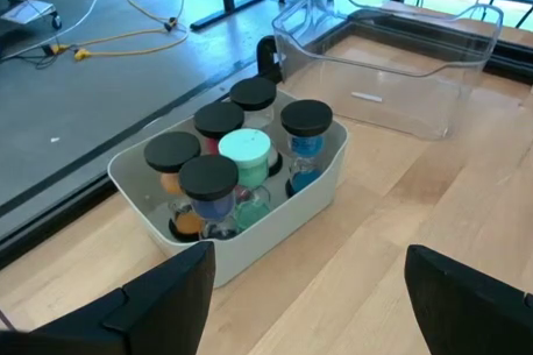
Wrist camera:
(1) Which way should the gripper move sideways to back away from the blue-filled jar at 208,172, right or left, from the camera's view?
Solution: right
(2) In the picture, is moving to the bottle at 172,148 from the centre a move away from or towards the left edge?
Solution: towards
